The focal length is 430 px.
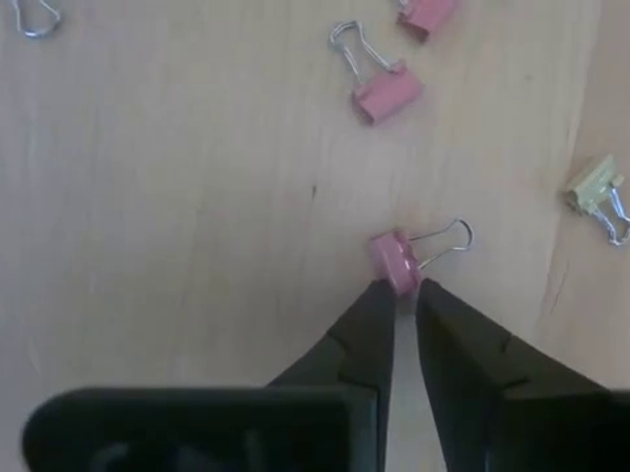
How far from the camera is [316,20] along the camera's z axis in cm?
10.2

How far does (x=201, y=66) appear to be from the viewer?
0.100 meters

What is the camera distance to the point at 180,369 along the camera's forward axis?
0.098 metres

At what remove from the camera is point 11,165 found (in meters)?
0.096

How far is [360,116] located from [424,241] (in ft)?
0.113

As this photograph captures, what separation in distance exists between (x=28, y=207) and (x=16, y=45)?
3.5 centimetres

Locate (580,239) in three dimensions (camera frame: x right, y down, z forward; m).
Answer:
(0.076, 0.001, 0.114)

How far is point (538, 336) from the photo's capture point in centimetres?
11.3

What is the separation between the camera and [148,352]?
96 millimetres

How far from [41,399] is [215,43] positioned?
8.7 cm

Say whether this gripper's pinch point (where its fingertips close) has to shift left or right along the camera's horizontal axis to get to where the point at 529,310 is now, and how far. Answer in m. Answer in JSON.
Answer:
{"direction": "right", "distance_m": 0.038}

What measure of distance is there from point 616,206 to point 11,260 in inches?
5.98

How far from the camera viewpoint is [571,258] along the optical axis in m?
0.114

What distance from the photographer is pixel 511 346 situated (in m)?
0.067

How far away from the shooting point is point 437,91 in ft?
0.343

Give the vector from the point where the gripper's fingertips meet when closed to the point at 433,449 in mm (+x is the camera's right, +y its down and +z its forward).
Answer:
(10, 38, 1)

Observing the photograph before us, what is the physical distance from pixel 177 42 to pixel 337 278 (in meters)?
0.066

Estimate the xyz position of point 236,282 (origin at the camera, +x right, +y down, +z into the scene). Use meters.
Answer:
(-0.017, 0.010, 0.098)

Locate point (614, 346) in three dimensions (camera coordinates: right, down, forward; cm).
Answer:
(8.8, 3.3, 11.7)

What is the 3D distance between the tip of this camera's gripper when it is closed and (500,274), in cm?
3.0

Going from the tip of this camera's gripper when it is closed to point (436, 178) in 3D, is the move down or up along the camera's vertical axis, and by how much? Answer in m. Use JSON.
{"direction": "up", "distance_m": 0.032}
